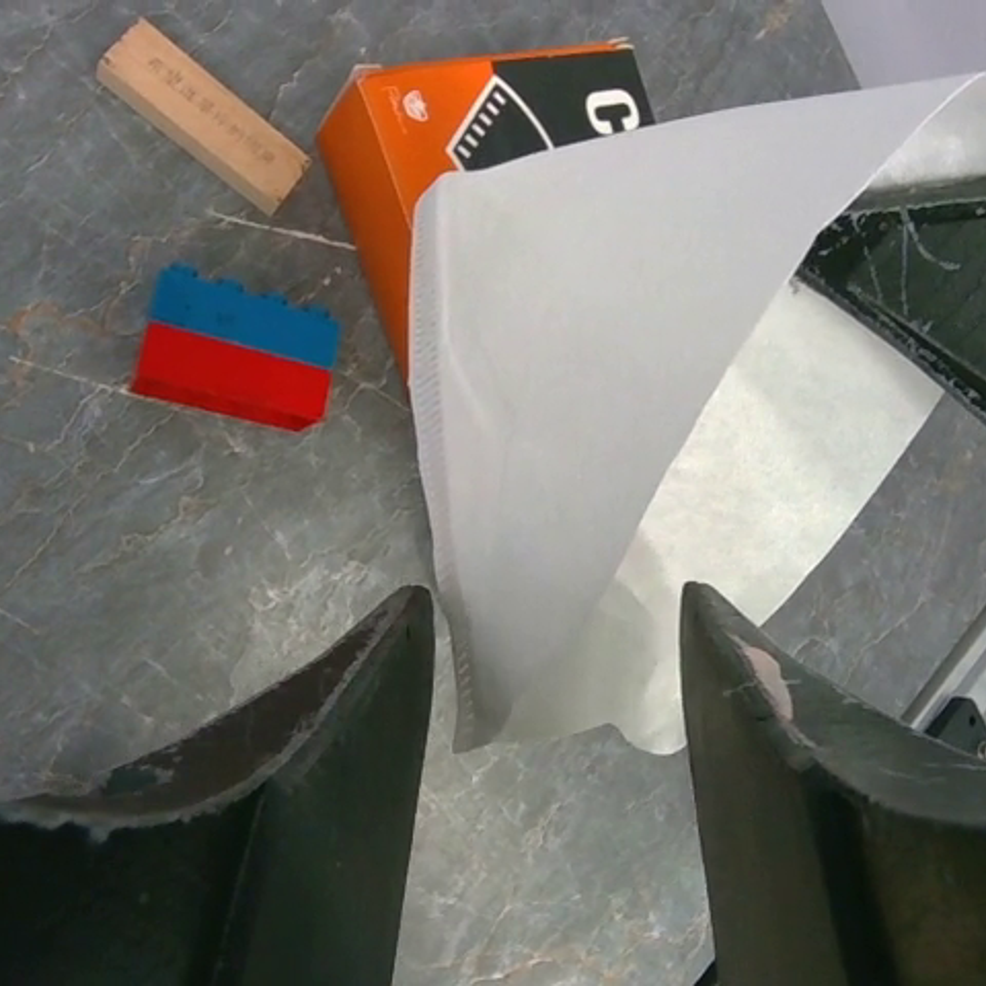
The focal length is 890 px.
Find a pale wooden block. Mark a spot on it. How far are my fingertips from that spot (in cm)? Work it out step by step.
Where the fingertips would meet: at (552, 607), depth ≈ 14.9 cm
Pale wooden block: at (148, 70), depth ≈ 31.6 cm
Ahead = object depth - fingertip depth = 31.6 - 14.9 = 16.7 cm
Right of the fingertips ≈ -14.7 cm
Down from the fingertips ≈ -17.1 cm
Straight-line distance = √(ahead² + right² + down²) = √(16.7² + (-14.7)² + (-17.1)²) = 28.1 cm
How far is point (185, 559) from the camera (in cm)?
32.4
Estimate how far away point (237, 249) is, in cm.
34.2
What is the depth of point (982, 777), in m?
0.073
